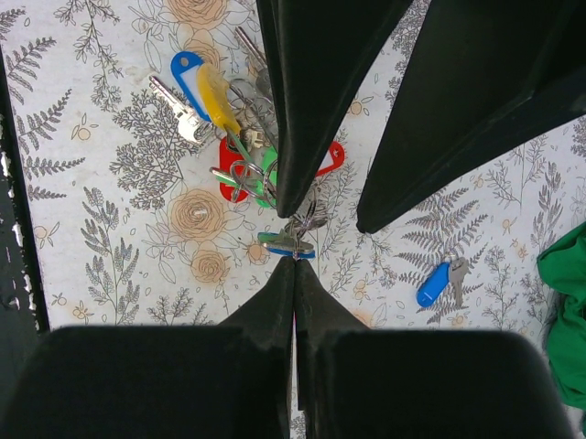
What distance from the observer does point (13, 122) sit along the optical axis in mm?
221

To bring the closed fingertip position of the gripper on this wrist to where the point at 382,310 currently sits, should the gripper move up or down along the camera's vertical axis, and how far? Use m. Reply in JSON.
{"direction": "down", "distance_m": 0.062}

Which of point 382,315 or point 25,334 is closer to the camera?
point 25,334

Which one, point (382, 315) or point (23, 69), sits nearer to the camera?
point (23, 69)

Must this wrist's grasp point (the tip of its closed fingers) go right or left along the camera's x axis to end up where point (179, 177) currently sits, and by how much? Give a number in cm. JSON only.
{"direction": "left", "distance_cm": 8.3}

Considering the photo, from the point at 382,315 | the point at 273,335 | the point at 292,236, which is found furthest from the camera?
the point at 382,315

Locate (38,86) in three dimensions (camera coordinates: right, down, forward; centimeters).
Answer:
(-15.9, -8.5, 21.8)

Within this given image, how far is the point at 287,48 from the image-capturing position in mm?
62

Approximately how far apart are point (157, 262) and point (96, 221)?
0.166 feet

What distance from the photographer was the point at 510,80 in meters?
0.064

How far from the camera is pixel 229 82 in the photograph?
0.246 meters

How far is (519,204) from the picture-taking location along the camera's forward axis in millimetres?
346

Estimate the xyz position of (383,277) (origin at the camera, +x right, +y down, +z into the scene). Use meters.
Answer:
(0.078, 0.049, 0.323)

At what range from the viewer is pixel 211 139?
0.254 m

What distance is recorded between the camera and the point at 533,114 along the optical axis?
6.8cm

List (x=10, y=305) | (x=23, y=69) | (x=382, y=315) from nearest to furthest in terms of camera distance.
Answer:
1. (x=23, y=69)
2. (x=10, y=305)
3. (x=382, y=315)

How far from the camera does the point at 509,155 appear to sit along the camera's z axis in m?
0.328

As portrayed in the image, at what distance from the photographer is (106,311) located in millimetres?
263

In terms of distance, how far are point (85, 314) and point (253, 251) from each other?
0.130 meters

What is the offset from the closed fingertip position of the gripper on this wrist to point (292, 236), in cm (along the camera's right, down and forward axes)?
(-0.1, -1.3, 0.7)

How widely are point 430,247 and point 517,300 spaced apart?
0.445 feet

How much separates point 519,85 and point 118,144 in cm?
23.8

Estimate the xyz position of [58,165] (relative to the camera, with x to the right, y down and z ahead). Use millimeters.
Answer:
(-156, -38, 232)

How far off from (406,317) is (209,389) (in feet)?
1.115

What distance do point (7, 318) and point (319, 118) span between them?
0.914 ft

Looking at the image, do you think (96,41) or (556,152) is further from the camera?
(556,152)

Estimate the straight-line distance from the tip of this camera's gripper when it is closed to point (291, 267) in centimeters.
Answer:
1.7
